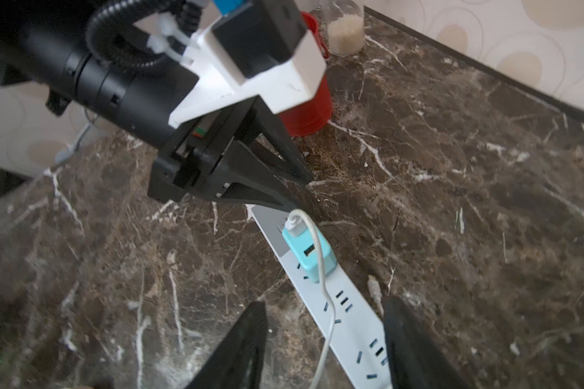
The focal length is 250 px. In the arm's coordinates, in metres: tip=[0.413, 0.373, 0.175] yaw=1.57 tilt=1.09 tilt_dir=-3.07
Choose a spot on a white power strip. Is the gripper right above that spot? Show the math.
White power strip: pixel (359, 338)
Spot straight below the gripper: (348, 337)
Gap right in the picture ≈ 0.009 m
Gap up in the picture ≈ 0.000 m
Picture right, in the arm's axes = (cos(yaw), sin(yaw)) = (cos(1.57), sin(1.57)) = (0.001, 1.000)
Picture up, in the arm's axes = (-sin(yaw), cos(yaw)) = (-1.000, 0.001)
Move = gap right · picture right + gap up · picture up = 0.009 · (0.001, 1.000) + 0.000 · (-1.000, 0.001) = (0.000, 0.009) m
Goal = tip + move = (0.413, 0.373) + (0.000, 0.009) = (0.413, 0.382) m
Distance to move = √(0.000² + 0.009²) = 0.009 m
Lined up (within 0.02 m)? 0.009 < 0.02, so yes
